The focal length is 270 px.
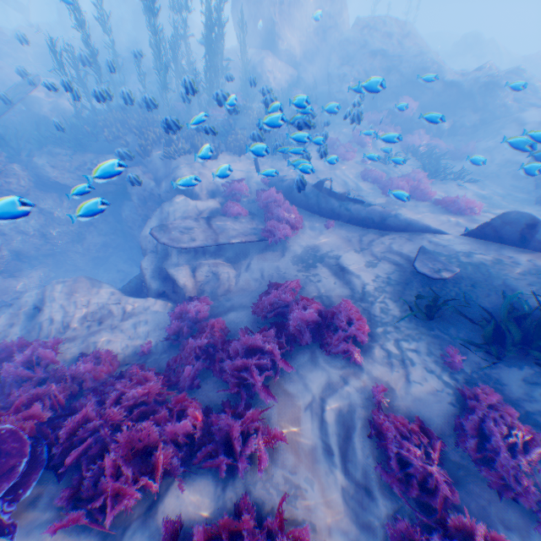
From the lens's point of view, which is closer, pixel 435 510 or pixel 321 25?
pixel 435 510

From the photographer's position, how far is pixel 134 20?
28.2 meters

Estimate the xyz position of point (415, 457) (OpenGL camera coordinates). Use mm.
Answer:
(2167, -2798, -4043)

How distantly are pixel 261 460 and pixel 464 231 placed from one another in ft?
26.7

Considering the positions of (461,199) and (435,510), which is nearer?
(435,510)

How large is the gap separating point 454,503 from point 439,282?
443 centimetres

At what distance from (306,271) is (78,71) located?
55.6 feet

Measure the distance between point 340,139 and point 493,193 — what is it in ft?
28.4

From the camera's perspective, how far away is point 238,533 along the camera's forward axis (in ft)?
11.5

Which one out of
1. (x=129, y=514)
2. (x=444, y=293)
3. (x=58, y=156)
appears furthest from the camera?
(x=58, y=156)

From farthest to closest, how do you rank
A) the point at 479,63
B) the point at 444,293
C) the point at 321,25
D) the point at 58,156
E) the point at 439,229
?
the point at 479,63
the point at 321,25
the point at 58,156
the point at 439,229
the point at 444,293

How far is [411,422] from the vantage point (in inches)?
177

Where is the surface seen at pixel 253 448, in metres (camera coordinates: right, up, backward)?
(-0.27, -2.74, -4.17)

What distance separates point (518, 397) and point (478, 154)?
53.8 ft

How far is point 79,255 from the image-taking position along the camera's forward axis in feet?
47.2

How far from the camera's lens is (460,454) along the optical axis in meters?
4.27

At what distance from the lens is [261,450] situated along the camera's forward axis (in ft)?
13.8

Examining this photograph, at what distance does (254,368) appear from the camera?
5.20 metres

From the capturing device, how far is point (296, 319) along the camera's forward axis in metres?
6.01

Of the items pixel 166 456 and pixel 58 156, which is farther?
pixel 58 156

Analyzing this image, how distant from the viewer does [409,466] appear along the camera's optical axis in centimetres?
398

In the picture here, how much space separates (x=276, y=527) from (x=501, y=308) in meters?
5.29

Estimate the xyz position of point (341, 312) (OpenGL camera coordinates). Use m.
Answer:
(1.53, -0.90, -5.80)
